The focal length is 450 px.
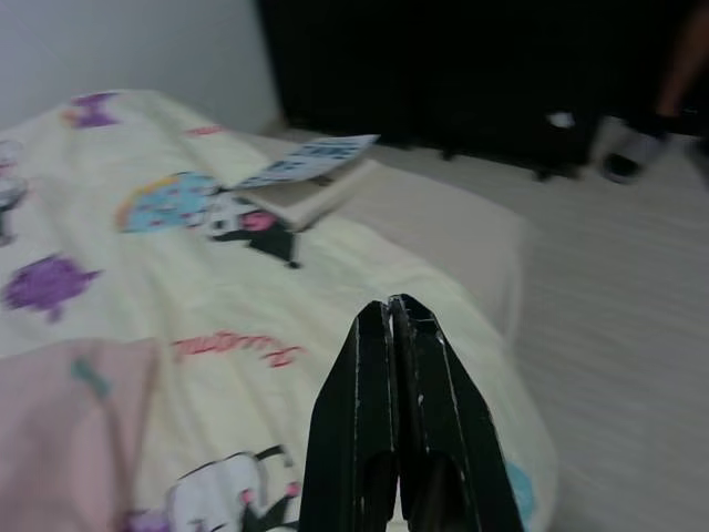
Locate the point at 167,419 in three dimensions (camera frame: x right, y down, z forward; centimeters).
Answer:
(-16.8, 13.8, 39.8)

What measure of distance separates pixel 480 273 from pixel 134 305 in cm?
39.5

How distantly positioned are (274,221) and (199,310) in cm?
16.0

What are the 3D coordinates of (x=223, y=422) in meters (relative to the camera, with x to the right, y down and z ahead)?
(-0.117, 0.139, 0.392)

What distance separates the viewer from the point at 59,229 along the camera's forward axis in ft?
1.90

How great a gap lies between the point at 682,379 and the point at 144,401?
935 millimetres

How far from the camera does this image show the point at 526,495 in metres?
0.41

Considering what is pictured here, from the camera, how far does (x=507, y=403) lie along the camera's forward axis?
17.13 inches

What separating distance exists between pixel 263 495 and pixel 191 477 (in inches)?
2.50

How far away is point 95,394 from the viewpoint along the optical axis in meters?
0.39

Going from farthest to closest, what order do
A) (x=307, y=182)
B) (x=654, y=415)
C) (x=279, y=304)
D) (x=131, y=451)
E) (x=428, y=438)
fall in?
(x=654, y=415) → (x=307, y=182) → (x=279, y=304) → (x=131, y=451) → (x=428, y=438)

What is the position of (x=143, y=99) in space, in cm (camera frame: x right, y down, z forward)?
(-39.5, -30.3, 83.1)

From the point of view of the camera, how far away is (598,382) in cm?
86.6

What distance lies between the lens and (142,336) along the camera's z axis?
457mm

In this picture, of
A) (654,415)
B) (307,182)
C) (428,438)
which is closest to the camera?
(428,438)

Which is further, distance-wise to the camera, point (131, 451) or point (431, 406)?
point (131, 451)

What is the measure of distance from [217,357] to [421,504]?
39.8 cm

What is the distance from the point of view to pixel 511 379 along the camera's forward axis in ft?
1.48

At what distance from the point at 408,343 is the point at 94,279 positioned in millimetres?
531

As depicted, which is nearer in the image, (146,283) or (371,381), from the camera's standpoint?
(371,381)

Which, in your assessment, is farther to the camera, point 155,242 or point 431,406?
point 155,242

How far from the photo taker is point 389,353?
0.274ft

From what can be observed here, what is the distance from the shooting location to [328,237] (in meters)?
0.56
